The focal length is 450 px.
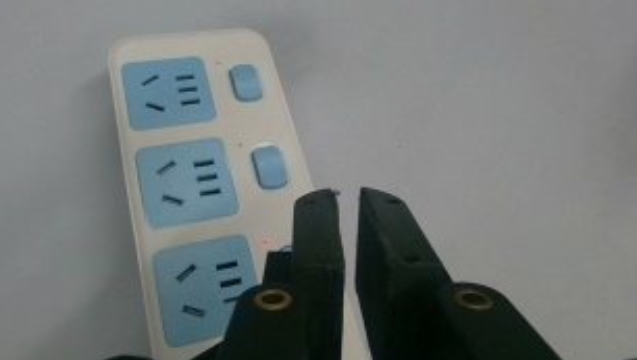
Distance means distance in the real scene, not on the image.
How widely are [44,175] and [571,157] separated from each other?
26.8cm

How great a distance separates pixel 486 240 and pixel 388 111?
82 mm

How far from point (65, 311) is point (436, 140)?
0.189 meters

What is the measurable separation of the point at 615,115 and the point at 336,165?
0.184 meters

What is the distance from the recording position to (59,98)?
20.5cm

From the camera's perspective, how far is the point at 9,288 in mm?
165

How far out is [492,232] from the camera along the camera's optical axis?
22.3 centimetres

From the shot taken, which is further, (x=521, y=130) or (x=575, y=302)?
(x=521, y=130)

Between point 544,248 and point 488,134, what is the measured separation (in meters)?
0.067

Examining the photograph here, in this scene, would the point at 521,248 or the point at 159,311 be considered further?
the point at 521,248

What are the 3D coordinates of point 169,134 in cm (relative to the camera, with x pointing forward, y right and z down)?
(17.6, -5.9, -1.8)

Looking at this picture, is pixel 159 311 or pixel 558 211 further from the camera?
pixel 558 211

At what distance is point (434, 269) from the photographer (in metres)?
0.077

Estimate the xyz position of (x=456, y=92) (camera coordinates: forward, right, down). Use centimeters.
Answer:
(26.0, 7.8, -4.9)

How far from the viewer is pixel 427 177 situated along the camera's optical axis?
22.9cm

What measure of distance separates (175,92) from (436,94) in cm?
14.4

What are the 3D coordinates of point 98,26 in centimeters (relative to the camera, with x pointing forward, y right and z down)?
(22.7, -11.2, -7.8)

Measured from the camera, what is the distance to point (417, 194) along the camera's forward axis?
0.224 metres

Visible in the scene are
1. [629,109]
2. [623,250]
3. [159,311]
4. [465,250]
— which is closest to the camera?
[159,311]

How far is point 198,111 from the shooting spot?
18.3 cm

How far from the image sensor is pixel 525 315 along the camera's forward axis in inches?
8.16

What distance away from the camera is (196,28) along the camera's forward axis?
9.46 inches

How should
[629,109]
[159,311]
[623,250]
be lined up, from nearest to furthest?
1. [159,311]
2. [623,250]
3. [629,109]
